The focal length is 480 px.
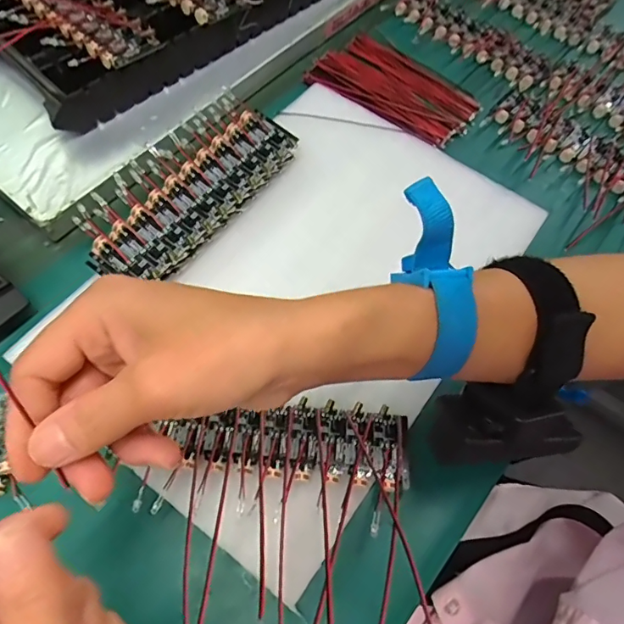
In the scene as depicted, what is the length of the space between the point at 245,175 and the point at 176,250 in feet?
0.249

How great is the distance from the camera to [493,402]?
230 millimetres

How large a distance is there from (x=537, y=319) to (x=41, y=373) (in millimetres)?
190

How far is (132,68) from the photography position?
35.2 cm

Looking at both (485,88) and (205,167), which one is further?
(485,88)

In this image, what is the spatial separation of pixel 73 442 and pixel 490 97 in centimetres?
43.6

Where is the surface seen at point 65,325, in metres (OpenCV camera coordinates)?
(-0.081, 0.005, 0.160)

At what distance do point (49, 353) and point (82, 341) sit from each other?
0.036ft

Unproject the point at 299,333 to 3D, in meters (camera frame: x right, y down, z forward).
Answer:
(-0.004, 0.007, 0.165)

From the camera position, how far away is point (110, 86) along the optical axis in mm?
350

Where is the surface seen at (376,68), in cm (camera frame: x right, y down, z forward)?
(5.7, -21.8, 43.4)

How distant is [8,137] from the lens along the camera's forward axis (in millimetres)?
352

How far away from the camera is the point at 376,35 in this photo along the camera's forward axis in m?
0.461

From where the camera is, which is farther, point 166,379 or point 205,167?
point 205,167

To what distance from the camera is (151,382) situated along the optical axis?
150mm

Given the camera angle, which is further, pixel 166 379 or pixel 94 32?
pixel 94 32

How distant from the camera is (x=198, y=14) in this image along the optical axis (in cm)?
37.3

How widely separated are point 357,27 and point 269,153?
0.197 meters

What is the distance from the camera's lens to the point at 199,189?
1.085ft

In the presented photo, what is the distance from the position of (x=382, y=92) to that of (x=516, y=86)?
126mm

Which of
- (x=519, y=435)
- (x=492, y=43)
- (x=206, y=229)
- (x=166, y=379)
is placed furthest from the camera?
(x=492, y=43)

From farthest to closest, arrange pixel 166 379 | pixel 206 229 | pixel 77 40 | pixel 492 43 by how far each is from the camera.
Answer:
pixel 492 43, pixel 77 40, pixel 206 229, pixel 166 379

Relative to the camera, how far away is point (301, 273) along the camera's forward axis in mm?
331
